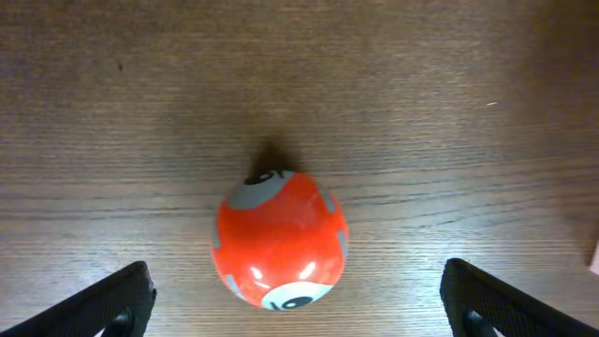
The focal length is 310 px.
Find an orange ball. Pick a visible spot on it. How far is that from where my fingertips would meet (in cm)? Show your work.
Where the fingertips would meet: pixel (297, 276), depth ≈ 9.5 cm
Orange ball: pixel (282, 234), depth ≈ 11.0 cm
Forward = object depth − fingertip depth = 11.0 − 9.5 = 1.5 cm
Right of the fingertips ≈ -0.6 cm
Down from the fingertips ≈ -1.0 cm
Total distance = √(forward² + right² + down²) = √(1.5² + (-0.6)² + (-1.0)²) = 1.9 cm
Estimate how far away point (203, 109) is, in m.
0.150
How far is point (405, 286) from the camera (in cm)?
18.4
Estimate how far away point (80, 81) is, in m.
0.144
